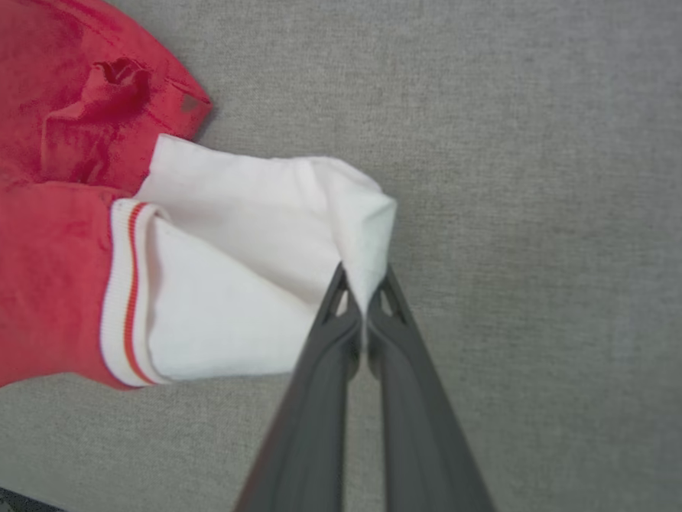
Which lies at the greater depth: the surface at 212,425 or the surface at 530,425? The surface at 212,425.
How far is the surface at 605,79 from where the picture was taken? About 13.7 centimetres.
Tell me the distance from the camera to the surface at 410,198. About 14.8 centimetres.
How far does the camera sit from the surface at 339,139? About 15.5 centimetres.
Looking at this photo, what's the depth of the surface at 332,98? About 15.7 centimetres.
